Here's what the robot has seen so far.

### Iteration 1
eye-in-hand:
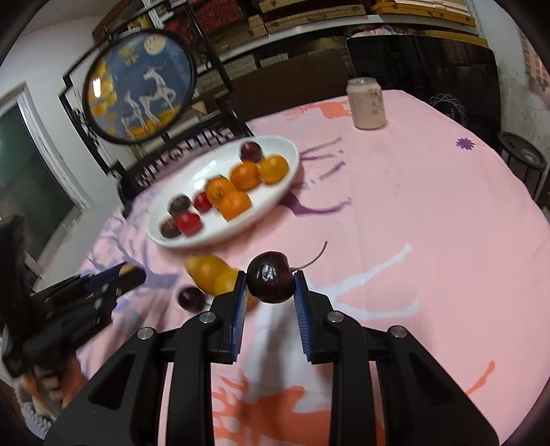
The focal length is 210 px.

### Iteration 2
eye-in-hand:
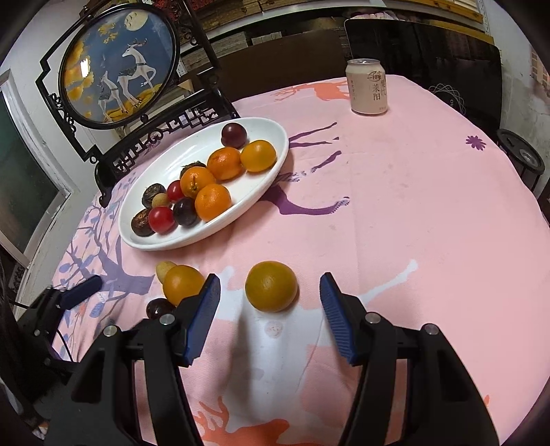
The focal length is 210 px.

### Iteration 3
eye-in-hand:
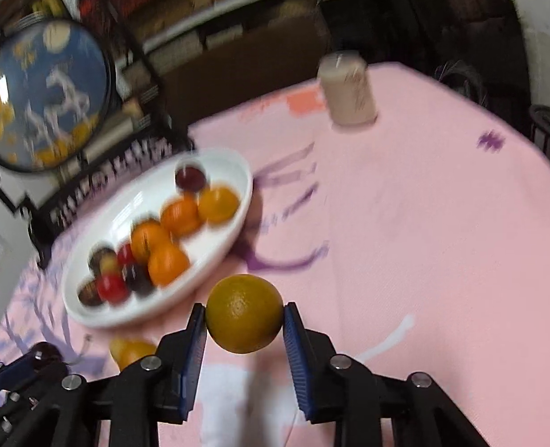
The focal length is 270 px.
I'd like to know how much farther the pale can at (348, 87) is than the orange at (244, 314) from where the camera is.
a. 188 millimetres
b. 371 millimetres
a
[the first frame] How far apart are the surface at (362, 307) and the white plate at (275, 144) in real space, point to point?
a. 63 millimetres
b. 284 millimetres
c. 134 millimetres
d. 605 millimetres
b
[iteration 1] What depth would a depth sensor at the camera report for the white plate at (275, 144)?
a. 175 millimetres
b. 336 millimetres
b
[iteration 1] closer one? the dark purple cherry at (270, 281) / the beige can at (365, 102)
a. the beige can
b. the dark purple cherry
b
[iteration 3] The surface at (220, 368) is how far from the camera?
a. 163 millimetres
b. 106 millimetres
a
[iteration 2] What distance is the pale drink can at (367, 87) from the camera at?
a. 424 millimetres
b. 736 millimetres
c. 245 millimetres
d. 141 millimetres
c
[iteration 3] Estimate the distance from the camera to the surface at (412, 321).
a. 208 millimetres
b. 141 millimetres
b
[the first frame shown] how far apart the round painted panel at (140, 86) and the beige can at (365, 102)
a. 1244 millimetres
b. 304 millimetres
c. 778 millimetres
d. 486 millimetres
d
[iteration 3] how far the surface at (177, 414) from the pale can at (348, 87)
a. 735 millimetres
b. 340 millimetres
b
